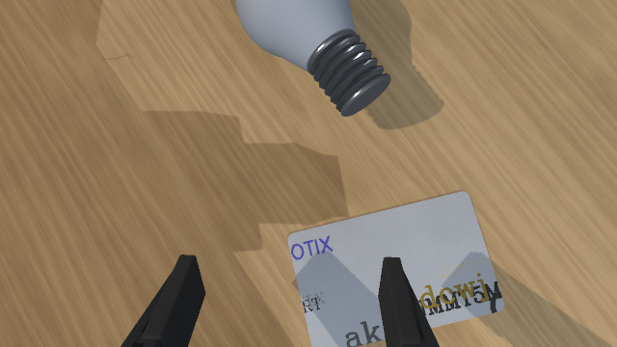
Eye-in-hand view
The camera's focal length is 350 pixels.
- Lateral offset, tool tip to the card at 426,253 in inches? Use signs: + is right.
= 2.3
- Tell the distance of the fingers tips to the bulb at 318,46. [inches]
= 3.5
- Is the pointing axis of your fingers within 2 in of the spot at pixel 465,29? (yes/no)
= no
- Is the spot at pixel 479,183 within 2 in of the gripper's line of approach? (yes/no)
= no
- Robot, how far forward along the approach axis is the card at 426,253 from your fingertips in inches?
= 1.3
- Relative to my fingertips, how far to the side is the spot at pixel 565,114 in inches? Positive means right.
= 4.9
